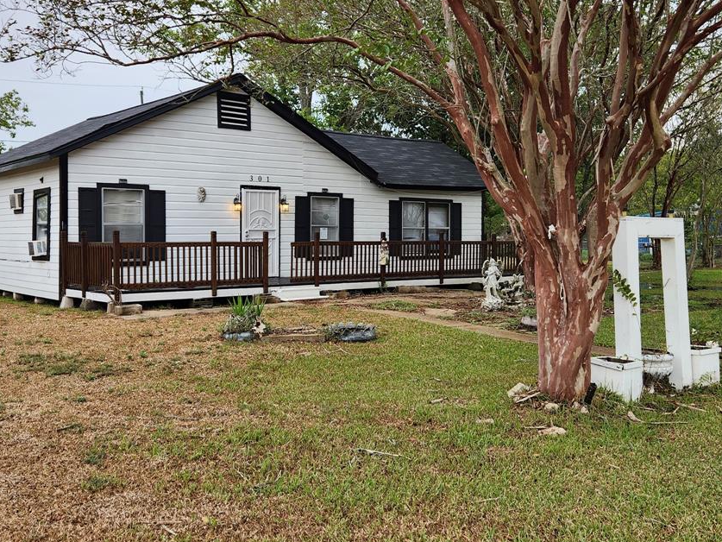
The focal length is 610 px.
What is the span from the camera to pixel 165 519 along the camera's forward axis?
318 cm

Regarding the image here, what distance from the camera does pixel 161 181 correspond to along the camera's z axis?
12.9 m

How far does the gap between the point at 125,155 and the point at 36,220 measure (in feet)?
9.05

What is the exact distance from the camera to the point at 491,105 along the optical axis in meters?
5.19

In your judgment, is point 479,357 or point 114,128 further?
point 114,128

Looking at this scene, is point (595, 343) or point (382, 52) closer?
point (382, 52)

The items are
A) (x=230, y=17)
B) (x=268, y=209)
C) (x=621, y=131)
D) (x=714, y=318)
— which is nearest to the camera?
(x=621, y=131)

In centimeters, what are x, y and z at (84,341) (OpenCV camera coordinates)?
(-377, 96, 851)

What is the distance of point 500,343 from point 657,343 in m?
2.04

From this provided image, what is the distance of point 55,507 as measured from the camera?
3315 millimetres

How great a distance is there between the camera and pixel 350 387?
5794mm

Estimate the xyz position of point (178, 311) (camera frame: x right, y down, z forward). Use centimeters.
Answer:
(-336, 75, 1143)

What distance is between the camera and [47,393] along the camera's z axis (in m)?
5.72

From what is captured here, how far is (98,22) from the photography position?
600 cm

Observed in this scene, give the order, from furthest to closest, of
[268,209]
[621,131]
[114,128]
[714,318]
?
[268,209] → [114,128] → [714,318] → [621,131]

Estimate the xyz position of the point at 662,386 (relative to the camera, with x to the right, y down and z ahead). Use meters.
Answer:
(2.82, 1.08, 5.64)

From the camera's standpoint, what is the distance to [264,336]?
8455mm

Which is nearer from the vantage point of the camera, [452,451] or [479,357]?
[452,451]

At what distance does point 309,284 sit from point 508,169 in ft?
30.1

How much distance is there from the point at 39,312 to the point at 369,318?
638cm

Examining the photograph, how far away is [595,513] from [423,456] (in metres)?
1.17

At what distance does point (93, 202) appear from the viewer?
12.2 meters

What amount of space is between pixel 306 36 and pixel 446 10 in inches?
69.3
